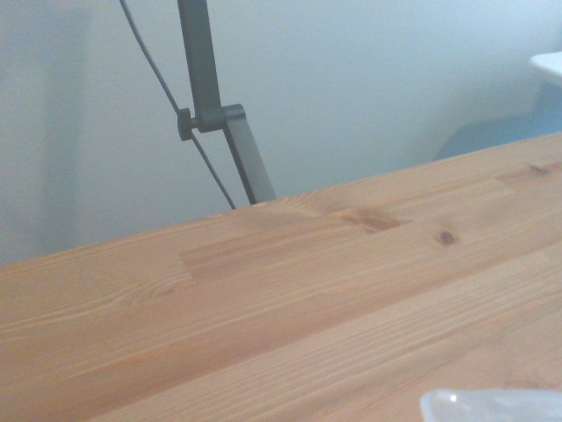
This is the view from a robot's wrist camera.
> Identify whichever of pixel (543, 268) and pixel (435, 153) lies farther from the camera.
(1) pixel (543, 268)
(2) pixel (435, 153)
(2)
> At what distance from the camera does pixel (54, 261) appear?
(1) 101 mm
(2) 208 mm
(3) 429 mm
(3)
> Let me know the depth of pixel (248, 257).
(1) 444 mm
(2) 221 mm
(1)
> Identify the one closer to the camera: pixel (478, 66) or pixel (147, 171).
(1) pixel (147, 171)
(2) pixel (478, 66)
(1)
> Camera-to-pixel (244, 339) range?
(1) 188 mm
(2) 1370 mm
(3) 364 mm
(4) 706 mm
(3)
